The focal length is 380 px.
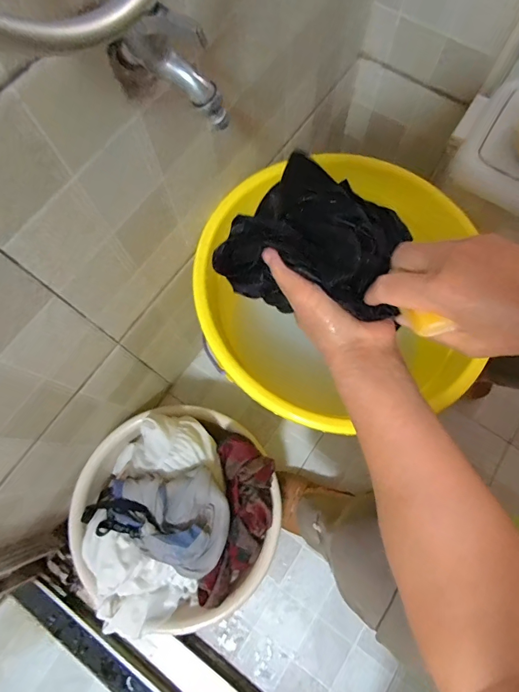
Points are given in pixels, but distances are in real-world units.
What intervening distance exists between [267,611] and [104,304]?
1.916 feet

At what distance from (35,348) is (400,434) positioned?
1.090 feet

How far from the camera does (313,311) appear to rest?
30.2 cm

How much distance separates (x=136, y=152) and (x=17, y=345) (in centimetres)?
20.1

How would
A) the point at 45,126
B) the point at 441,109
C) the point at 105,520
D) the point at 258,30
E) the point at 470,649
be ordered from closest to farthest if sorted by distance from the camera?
1. the point at 470,649
2. the point at 45,126
3. the point at 258,30
4. the point at 105,520
5. the point at 441,109

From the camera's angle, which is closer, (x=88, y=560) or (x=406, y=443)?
(x=406, y=443)

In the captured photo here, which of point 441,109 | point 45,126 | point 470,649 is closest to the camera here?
point 470,649

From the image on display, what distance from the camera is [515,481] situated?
0.716m

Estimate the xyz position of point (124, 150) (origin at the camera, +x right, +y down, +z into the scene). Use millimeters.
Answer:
(-113, -163, 319)

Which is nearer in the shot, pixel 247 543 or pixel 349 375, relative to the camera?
pixel 349 375

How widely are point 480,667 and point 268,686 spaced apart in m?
0.588

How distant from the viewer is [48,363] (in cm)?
39.9

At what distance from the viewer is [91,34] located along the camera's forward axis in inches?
7.32

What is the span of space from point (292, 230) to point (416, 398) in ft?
0.559

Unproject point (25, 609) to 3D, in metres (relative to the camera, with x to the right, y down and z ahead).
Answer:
(-0.396, 0.445, 0.647)

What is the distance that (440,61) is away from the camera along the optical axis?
56.4cm

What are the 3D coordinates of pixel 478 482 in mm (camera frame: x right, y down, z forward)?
(143, 89, 250)

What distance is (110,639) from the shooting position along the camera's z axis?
60.0cm

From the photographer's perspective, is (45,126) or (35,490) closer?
(45,126)

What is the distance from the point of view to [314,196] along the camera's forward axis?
1.135ft

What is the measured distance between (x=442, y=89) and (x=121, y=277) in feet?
1.875

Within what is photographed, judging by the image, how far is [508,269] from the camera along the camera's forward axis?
0.227 meters

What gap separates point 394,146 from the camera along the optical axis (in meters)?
0.723
